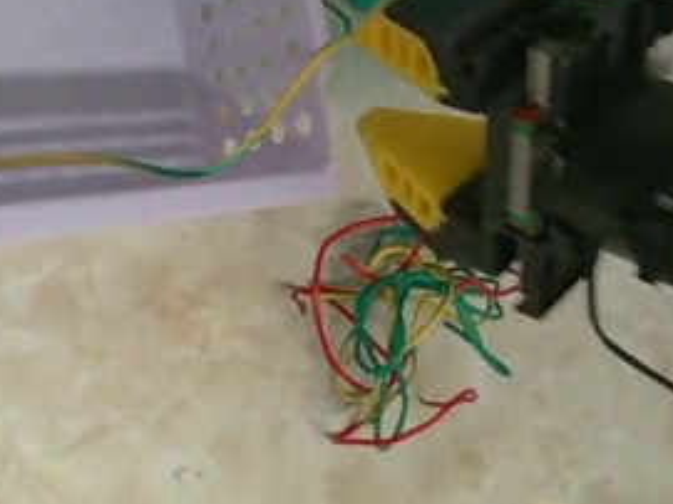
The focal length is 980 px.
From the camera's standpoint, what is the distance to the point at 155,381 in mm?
395

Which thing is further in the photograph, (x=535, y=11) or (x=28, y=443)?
(x=28, y=443)

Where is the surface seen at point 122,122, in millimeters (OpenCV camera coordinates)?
(-88, -53, 396)

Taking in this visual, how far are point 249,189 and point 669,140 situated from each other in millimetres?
134

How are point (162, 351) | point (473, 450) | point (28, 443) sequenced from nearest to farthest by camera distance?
point (28, 443) < point (162, 351) < point (473, 450)

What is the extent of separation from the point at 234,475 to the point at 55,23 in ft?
0.660

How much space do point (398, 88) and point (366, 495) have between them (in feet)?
0.674

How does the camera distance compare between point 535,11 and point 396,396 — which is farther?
point 396,396

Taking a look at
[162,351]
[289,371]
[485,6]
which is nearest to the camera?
[485,6]

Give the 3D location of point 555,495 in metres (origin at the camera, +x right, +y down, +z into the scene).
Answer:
(0.118, 0.132, 0.555)

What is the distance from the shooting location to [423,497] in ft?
1.602

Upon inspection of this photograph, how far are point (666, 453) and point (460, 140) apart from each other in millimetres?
351

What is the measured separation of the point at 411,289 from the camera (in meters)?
0.470

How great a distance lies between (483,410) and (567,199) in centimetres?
24.3

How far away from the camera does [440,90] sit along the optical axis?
1.026 ft

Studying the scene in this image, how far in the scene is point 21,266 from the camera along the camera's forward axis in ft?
1.186

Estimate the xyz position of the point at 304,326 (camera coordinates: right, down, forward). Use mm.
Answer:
(-15, 34, 451)

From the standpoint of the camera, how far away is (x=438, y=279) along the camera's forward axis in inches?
17.69

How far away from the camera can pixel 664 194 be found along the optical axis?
0.281 meters

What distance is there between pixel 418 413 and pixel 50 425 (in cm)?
19.7

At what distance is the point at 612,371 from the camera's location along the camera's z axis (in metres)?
0.607

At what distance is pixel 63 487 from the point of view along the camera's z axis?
0.364 metres
